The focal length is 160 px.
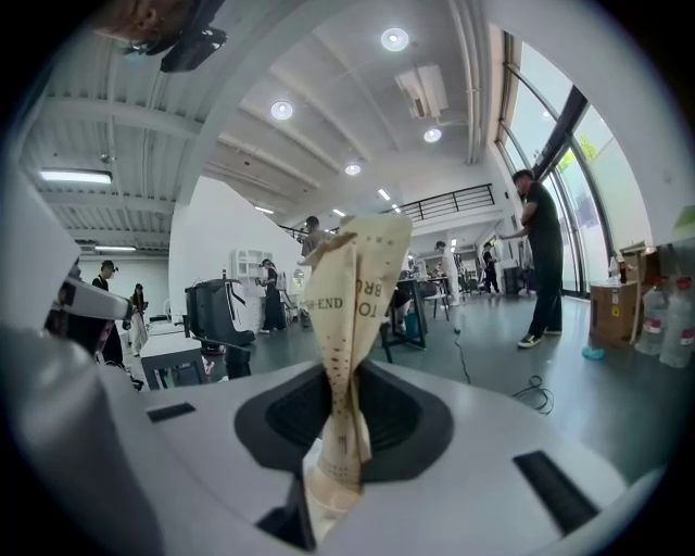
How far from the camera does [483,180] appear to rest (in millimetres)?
4308

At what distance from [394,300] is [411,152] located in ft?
21.69

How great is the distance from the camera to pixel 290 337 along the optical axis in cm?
286.0

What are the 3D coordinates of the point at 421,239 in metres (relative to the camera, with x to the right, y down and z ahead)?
(2.788, -1.563, 6.007)

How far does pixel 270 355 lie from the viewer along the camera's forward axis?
1.98 m

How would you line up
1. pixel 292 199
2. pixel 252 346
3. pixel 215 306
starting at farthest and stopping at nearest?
pixel 292 199, pixel 252 346, pixel 215 306

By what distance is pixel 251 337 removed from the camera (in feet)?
7.88

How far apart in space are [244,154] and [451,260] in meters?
7.97

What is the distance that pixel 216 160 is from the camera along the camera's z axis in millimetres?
4538

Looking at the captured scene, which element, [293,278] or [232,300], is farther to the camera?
[293,278]

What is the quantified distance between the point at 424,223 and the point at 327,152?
476.4 cm

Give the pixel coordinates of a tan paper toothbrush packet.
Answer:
(354, 315)

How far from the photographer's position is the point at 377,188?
6.46 m

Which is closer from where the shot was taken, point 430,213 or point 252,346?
point 252,346

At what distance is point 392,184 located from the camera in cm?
622.1

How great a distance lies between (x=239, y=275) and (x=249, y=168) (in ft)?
18.12

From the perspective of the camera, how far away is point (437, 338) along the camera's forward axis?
5.858ft

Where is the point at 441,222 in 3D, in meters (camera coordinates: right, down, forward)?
(3.182, -2.010, 5.141)
